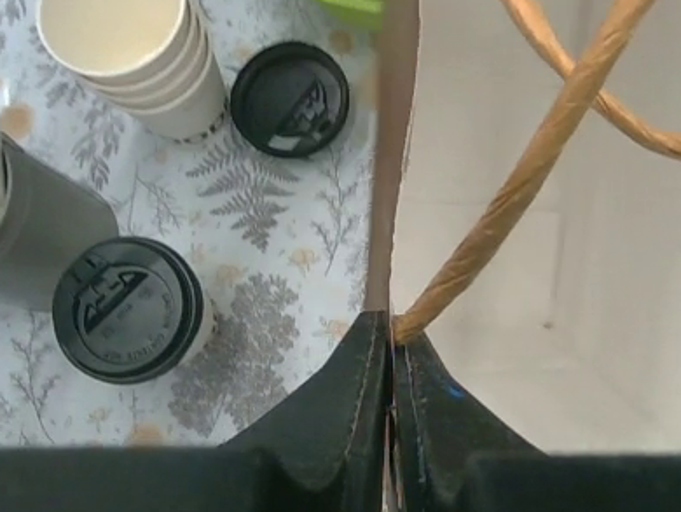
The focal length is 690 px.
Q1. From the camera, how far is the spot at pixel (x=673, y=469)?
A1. ~0.033 m

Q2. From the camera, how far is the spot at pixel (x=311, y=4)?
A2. ~0.575 m

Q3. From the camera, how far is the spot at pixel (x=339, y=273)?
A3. ~0.534 m

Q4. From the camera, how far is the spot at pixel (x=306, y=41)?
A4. ~0.569 m

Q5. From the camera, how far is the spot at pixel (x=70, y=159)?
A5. ~0.566 m

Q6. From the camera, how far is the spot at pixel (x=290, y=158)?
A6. ~0.553 m

